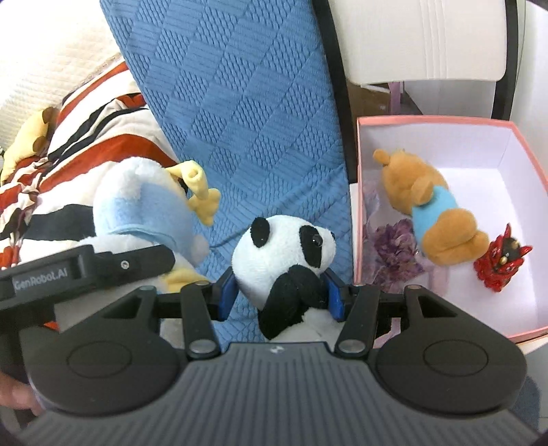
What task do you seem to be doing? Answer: I seem to be picking up soft toys and putting them in the white bin.
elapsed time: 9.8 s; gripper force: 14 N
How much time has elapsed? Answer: 9.8 s
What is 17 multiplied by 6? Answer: 17 multiplied by 6 is 102.
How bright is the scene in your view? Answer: Brightly and evenly lit.
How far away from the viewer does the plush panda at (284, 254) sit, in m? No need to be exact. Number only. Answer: 0.12
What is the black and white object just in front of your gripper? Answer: It is a plush toy that looks like a panda.
